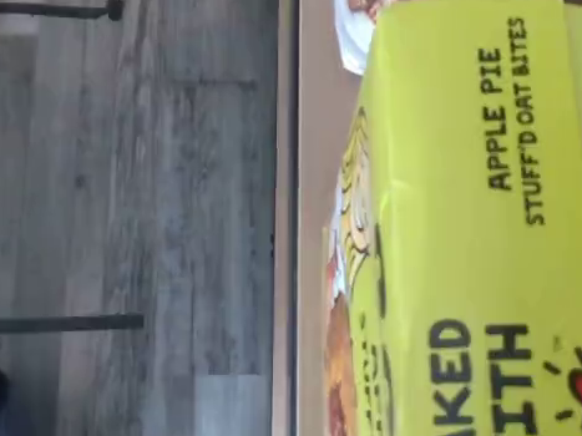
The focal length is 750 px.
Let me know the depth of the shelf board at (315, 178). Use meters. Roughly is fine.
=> About 0.30 m from the camera.
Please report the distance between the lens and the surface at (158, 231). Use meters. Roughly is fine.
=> Maybe 1.04 m.
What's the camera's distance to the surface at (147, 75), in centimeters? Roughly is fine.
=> 111 cm from the camera.
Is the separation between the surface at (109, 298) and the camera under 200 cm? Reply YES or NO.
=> YES.
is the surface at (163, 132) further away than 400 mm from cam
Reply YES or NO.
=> YES.
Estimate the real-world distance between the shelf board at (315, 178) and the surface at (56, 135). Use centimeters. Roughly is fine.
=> roughly 86 cm
